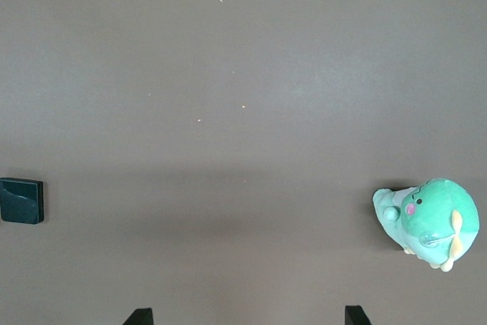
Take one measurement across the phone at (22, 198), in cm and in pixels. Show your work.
True span ≈ 8.5 cm
Endpoints: (22, 179), (22, 223)
Apparent span = 223 - 179 = 44 px
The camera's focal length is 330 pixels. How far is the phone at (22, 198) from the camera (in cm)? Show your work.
Depth = focal length * true span / apparent span = 330 * 8.5 / 44 = 63.8 cm
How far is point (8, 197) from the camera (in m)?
0.605
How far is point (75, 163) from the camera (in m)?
0.606
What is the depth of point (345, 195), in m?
0.609
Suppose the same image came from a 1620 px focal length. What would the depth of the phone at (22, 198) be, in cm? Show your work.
Depth = focal length * true span / apparent span = 1620 * 8.5 / 44 = 313.0 cm
